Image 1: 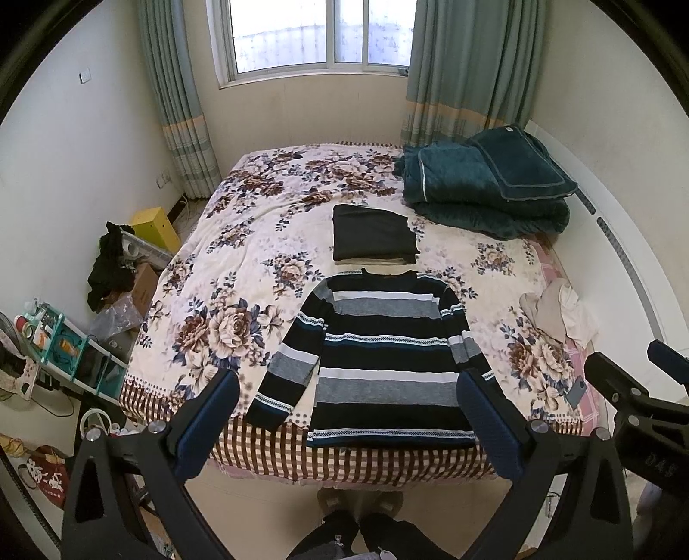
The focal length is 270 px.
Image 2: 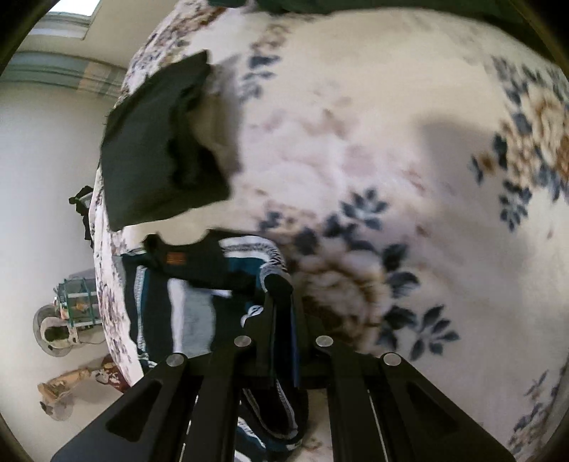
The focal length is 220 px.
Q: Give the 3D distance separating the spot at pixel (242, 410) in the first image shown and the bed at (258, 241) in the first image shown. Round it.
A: about 69 centimetres
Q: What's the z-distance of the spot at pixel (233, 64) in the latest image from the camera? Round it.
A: about 25 centimetres
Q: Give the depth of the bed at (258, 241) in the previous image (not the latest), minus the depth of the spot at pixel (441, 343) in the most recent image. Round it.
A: 89 centimetres
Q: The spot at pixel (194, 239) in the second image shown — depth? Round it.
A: about 29 centimetres
